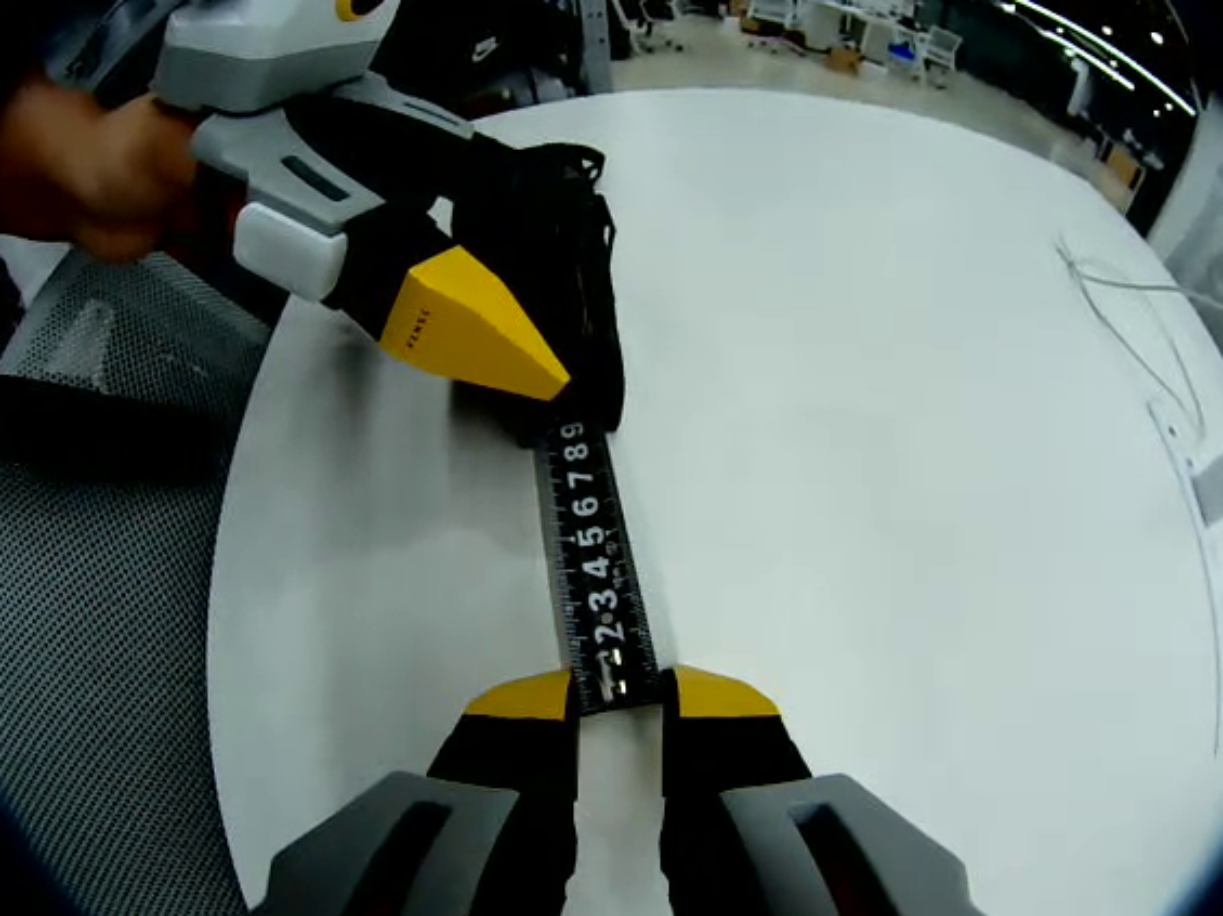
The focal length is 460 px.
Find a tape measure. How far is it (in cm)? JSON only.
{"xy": [605, 626], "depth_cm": 11.3}
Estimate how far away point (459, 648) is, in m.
0.132
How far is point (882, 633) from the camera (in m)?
0.126
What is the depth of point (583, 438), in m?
0.150
